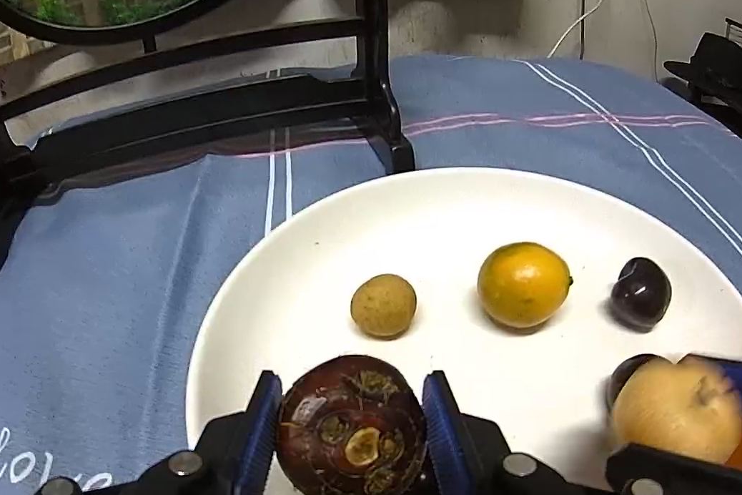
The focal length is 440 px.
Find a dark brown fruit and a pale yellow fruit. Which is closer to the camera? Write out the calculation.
Dark brown fruit: at (352, 423), depth ≈ 10.5 cm
Pale yellow fruit: at (384, 303), depth ≈ 18.3 cm
Compare the depths: 10.5 < 18.3
Closer: dark brown fruit
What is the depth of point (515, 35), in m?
0.91
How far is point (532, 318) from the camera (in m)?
0.18
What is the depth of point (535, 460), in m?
0.08
